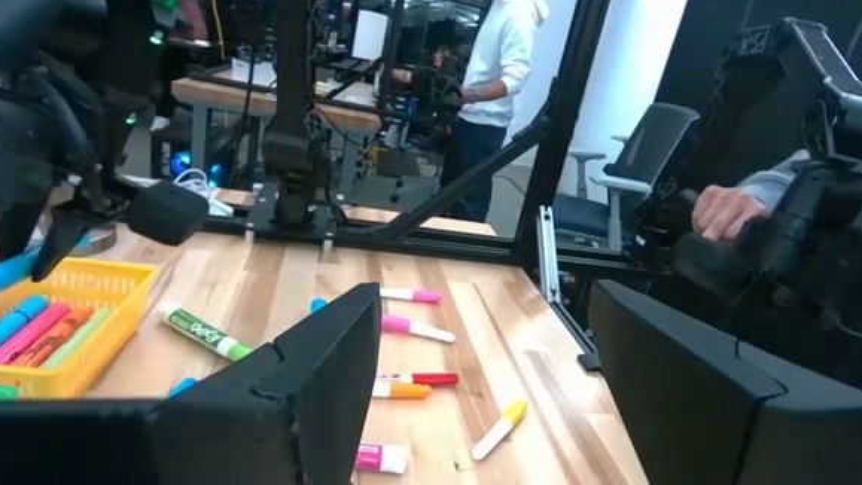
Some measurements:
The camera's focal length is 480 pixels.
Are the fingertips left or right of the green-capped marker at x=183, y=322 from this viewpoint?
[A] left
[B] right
B
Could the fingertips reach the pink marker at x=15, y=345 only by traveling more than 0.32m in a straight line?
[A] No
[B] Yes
B
